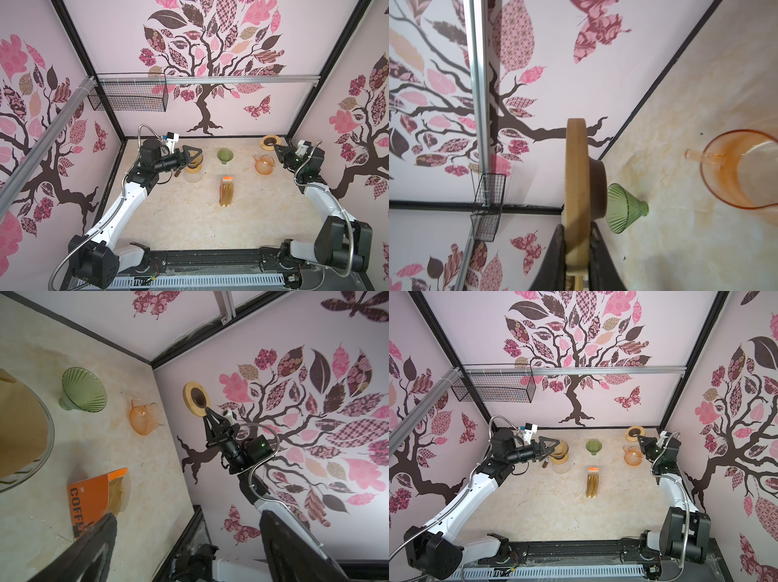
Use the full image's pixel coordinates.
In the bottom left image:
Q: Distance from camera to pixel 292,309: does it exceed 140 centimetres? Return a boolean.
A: False
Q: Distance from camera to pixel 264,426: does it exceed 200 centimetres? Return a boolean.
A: False
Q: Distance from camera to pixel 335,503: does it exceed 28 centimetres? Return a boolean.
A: True
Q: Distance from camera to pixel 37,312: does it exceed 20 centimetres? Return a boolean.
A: True
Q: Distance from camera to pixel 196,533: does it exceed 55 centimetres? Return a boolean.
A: True
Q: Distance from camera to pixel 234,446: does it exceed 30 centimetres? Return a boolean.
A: True
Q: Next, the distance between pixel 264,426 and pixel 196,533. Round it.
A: Approximately 53 centimetres
